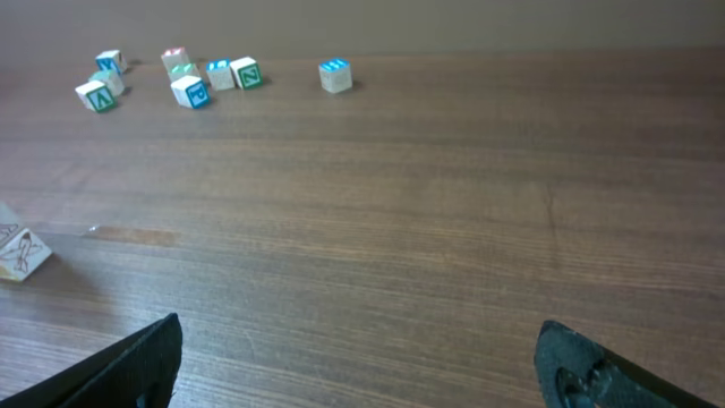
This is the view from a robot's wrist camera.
**left or right of the gripper, the tower at 22,252?
A. left
B. right**
A

**Question for the scene: gripper goes 0.4 m ahead in its facing direction — is the tower at 22,252 still beyond it?
A. No
B. Yes**
A

